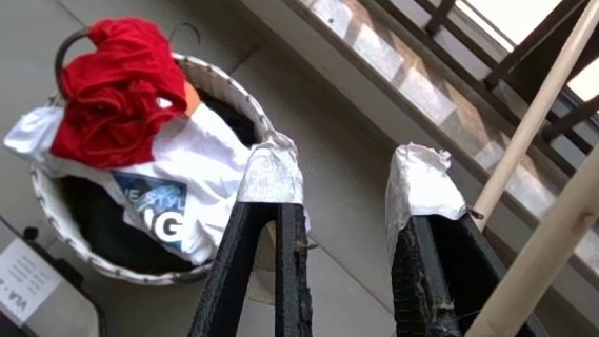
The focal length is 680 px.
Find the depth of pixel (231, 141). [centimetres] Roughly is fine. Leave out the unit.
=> 103
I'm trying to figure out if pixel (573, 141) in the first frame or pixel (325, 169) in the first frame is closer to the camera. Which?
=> pixel (573, 141) in the first frame
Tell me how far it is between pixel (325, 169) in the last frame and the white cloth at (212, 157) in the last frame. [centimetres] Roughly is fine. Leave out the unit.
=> 41
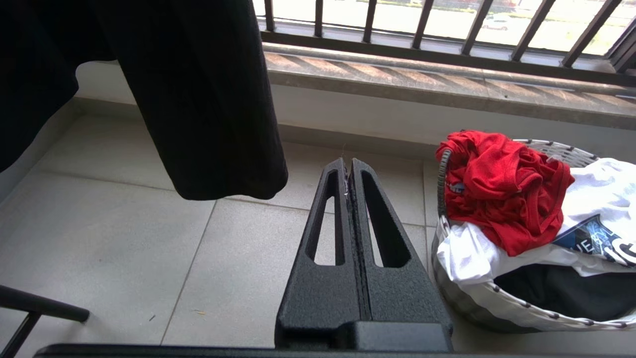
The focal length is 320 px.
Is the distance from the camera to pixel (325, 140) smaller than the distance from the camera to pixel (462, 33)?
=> No.
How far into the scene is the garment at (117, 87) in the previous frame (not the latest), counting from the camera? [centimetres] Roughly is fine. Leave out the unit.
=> 97
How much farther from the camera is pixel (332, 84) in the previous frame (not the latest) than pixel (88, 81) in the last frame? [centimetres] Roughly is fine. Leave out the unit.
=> 37
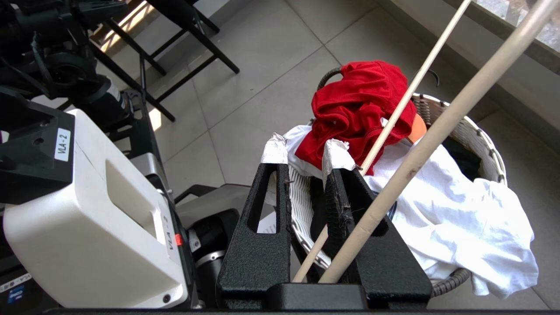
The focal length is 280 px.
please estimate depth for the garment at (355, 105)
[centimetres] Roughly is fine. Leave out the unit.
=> 48
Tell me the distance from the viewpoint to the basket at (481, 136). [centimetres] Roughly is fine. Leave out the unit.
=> 44
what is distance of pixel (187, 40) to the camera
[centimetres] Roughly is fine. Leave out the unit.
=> 165
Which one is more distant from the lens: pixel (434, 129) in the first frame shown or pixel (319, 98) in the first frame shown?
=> pixel (319, 98) in the first frame shown
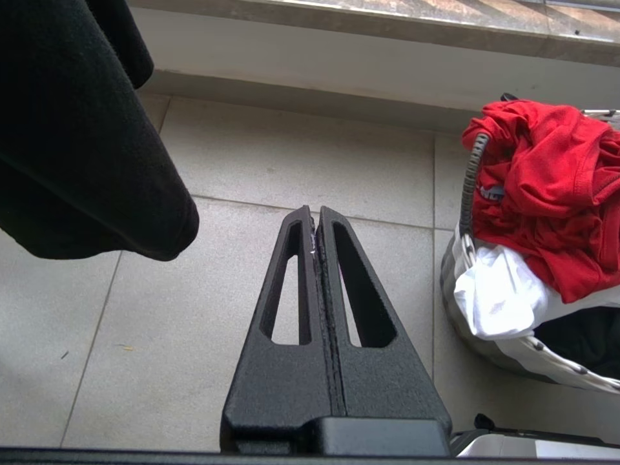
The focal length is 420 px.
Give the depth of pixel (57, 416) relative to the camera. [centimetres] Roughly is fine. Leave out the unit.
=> 66
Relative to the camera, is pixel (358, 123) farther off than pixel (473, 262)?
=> Yes.
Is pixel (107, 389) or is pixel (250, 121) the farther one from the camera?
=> pixel (250, 121)
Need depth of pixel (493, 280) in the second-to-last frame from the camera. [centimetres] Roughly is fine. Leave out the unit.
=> 35
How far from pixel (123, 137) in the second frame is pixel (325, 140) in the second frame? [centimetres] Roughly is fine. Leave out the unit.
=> 66
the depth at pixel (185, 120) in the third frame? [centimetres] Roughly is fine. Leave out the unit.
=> 139
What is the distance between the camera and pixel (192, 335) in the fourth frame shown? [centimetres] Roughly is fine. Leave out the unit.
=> 74
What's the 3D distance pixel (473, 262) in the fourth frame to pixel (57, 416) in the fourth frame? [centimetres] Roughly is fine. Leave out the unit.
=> 69
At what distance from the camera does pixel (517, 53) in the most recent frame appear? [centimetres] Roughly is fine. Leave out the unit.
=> 73
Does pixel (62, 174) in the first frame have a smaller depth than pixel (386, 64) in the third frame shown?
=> No.
